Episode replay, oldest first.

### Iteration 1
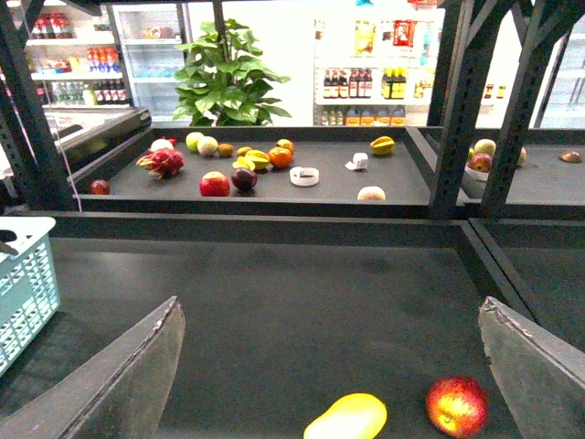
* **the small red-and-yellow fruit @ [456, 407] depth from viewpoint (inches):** 18.7

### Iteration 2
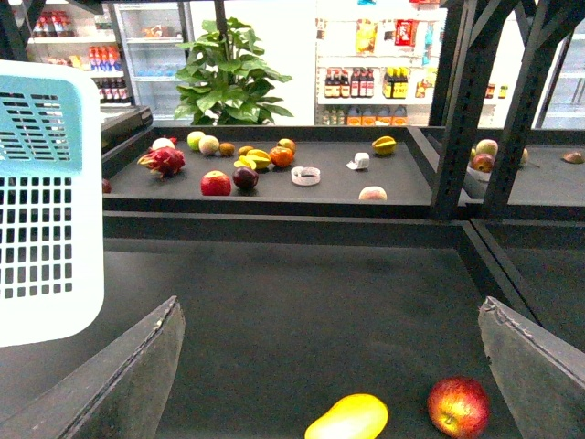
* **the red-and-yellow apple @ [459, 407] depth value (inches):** 18.6

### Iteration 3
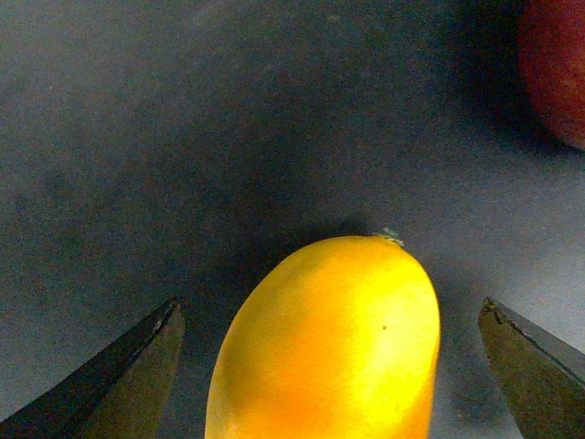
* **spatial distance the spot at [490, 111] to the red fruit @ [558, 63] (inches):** 1.6

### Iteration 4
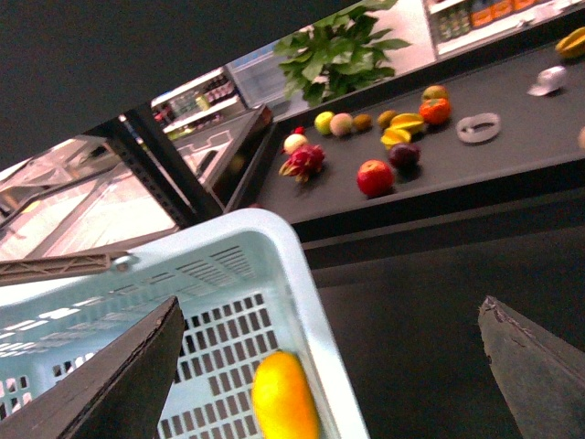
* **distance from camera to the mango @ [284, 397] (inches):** 14.4
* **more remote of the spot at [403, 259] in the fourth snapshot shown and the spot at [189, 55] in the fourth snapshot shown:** spot at [403, 259] in the fourth snapshot shown
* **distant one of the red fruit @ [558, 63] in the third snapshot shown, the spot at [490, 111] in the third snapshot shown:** spot at [490, 111] in the third snapshot shown

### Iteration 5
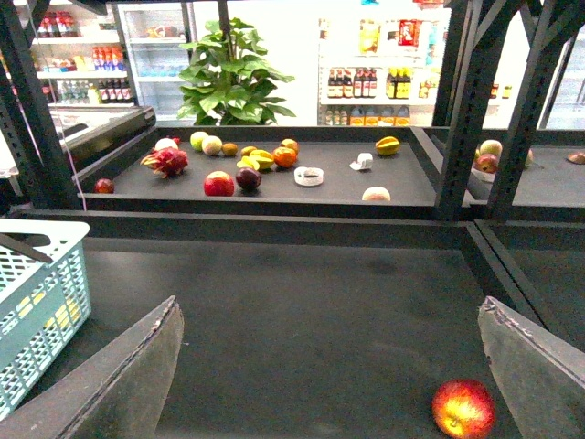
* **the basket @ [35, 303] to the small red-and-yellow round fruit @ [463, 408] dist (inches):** 24.7
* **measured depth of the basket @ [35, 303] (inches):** 21.4
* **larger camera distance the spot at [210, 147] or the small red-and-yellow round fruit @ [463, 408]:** spot at [210, 147]
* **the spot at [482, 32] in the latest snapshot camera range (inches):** 25.6
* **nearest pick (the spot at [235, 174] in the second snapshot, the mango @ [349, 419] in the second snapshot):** mango @ [349, 419] in the second snapshot
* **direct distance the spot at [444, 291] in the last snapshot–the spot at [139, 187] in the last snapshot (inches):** 38.6
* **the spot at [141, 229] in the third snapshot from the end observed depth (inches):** 6.1
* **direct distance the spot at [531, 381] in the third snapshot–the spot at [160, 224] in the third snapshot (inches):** 5.3
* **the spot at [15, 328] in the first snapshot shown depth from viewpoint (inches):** 23.4
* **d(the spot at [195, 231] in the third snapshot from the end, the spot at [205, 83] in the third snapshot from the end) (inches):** 2.5
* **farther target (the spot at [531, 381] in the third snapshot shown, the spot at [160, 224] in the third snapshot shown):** spot at [160, 224] in the third snapshot shown
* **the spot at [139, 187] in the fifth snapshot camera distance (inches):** 47.7
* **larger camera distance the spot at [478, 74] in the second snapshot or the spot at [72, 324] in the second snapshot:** spot at [478, 74] in the second snapshot
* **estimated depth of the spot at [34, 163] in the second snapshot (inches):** 18.9
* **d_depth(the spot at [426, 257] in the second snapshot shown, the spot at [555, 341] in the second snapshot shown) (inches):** 30.8
